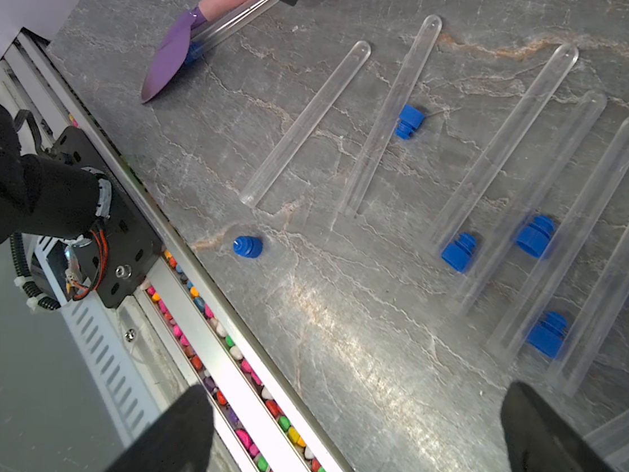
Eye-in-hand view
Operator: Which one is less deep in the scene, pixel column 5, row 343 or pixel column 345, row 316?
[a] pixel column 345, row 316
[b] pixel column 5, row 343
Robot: a
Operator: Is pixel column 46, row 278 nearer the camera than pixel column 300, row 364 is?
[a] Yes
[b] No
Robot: b
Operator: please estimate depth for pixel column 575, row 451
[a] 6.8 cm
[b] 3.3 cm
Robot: a
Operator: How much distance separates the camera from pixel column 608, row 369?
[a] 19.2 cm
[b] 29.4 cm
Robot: a
